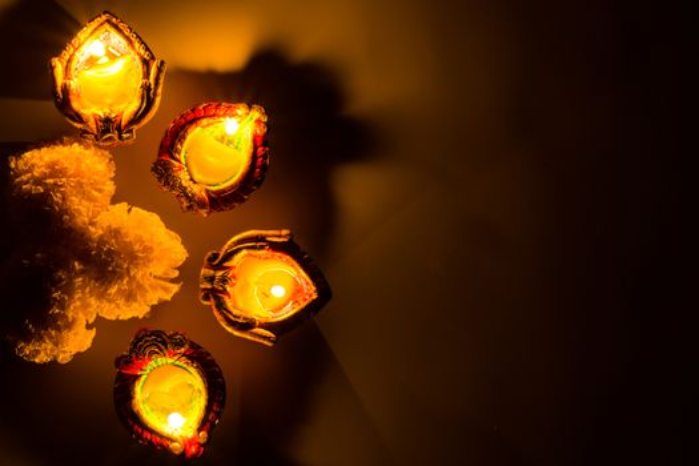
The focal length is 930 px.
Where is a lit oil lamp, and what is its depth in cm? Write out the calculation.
Position in the image: (107, 80)
Opposite edges: (103, 13), (111, 144)
Size in the image = sqrt((111 - 103)**2 + (144 - 13)**2) = 131 px
Actual size ~ 7.5 cm
Distance = focal length * actual size / size in the image = 930 * 7.5 / 131 = 53.2 cm
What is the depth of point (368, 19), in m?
0.577
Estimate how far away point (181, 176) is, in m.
0.541
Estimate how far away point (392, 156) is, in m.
0.589
